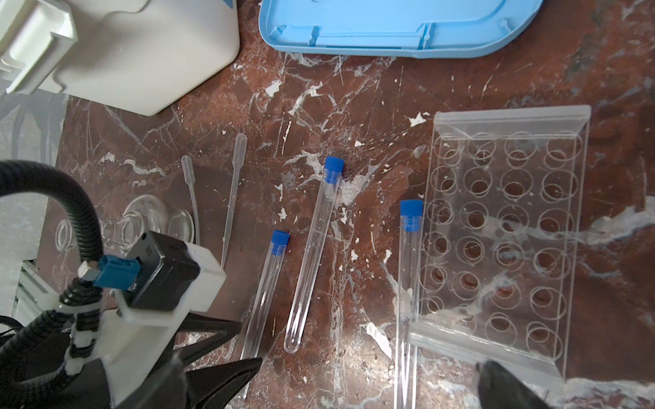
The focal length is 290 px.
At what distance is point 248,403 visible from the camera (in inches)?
10.90

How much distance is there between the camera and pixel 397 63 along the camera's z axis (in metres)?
0.238

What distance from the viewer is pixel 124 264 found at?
15.2cm

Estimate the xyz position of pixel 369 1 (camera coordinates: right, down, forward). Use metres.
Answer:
(0.036, -0.162, 0.251)

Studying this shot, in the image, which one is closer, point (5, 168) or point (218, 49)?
point (5, 168)

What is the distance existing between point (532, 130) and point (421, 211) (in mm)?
79

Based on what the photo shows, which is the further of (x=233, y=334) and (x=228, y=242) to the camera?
(x=228, y=242)

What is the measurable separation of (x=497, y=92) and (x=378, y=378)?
20.8cm

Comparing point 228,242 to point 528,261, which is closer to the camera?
point 528,261

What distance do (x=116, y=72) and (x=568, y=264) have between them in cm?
42.3

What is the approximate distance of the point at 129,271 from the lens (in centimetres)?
15.2

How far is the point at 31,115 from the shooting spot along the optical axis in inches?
23.42

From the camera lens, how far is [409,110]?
229 millimetres

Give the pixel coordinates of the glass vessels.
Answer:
(152, 212)

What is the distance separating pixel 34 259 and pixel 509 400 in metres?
0.881

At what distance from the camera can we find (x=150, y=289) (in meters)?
0.153

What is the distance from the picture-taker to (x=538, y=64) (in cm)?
18.8

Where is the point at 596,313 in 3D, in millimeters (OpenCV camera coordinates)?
(149, 56, 161)
